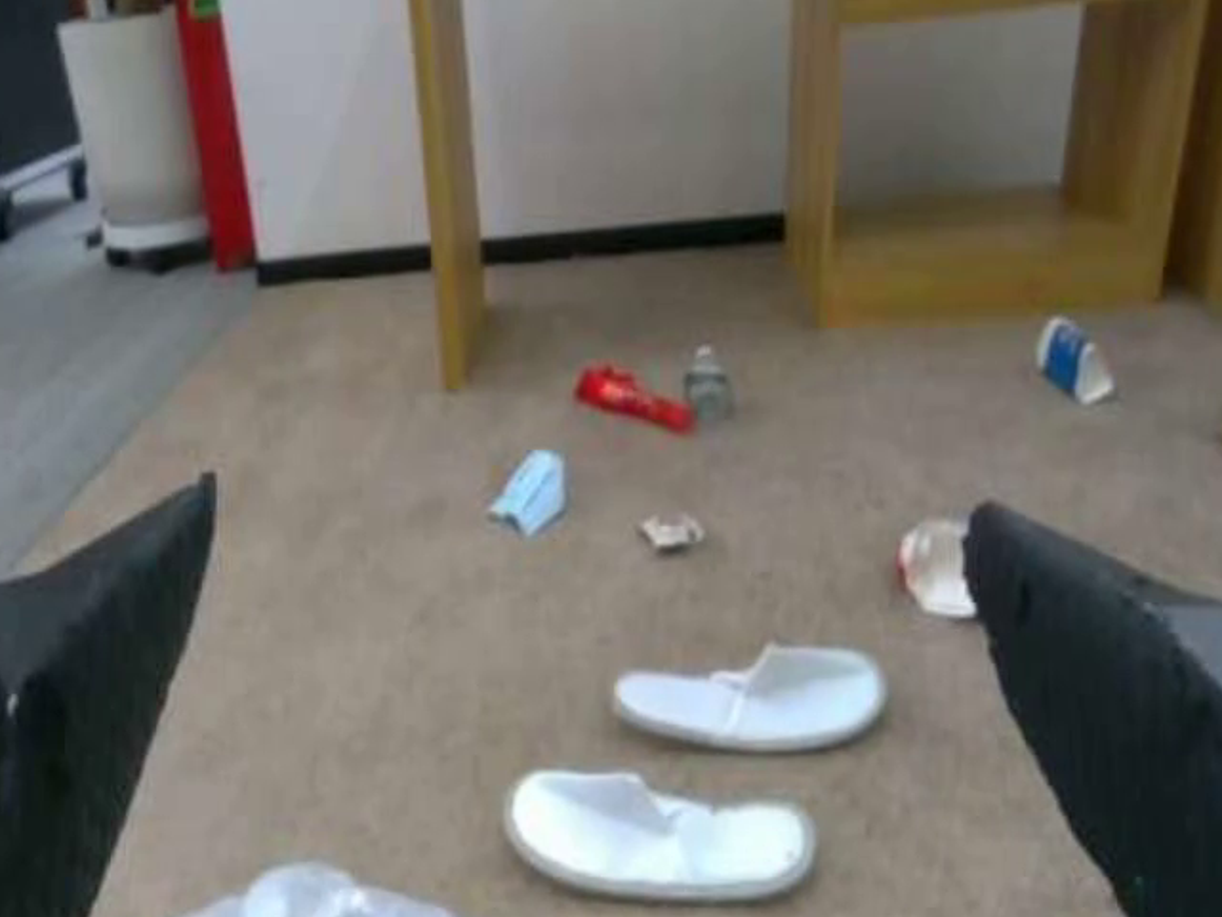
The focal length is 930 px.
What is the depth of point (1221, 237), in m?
1.525
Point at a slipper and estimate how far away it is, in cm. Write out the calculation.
Pixel: (601, 834)
Edges: (506, 824), (812, 852)
Apparent span = √((812 − 506)² + (852 − 824)²) = 307 px
True span ≈ 25.5 cm
Depth = focal length × true span ÷ apparent span = 930 × 25.5 ÷ 307 = 77.2 cm
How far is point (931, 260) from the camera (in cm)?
160.8
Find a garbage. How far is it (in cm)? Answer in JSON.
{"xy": [1072, 361], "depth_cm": 134.5}
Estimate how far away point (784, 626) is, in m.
1.015
